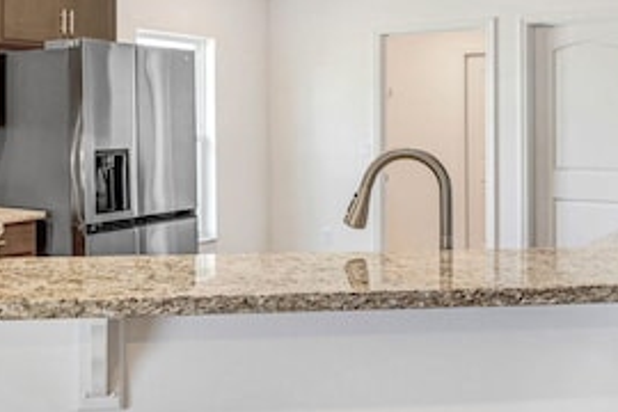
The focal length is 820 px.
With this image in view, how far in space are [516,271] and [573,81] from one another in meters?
4.23

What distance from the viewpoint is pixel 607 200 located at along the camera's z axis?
5.26 m

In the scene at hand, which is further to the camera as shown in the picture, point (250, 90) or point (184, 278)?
point (250, 90)

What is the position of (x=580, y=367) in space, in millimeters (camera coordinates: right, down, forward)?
(478, 284, 1577)

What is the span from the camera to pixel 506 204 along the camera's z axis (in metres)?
5.47

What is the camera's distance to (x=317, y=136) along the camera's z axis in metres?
6.14

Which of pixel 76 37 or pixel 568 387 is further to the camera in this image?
pixel 76 37

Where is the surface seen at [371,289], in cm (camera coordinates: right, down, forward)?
(9, 12, 122)

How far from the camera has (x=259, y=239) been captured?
6319 millimetres

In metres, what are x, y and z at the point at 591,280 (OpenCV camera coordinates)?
(0.42, 0.11, 1.31)

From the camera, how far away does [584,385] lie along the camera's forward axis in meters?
1.58

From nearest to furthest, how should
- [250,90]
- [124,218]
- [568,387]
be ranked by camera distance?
1. [568,387]
2. [124,218]
3. [250,90]

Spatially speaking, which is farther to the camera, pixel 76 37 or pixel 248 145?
pixel 248 145

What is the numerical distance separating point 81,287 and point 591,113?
4628mm

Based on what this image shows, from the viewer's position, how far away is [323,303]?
119cm

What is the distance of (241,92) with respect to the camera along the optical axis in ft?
19.8

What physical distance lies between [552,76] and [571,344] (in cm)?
412

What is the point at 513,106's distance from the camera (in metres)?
5.38

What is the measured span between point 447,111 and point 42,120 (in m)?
3.72

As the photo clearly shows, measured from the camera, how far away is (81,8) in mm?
4271

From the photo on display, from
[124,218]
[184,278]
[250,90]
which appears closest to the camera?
[184,278]

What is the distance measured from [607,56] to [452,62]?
62.1 inches

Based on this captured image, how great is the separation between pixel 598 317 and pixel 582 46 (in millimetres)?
4014
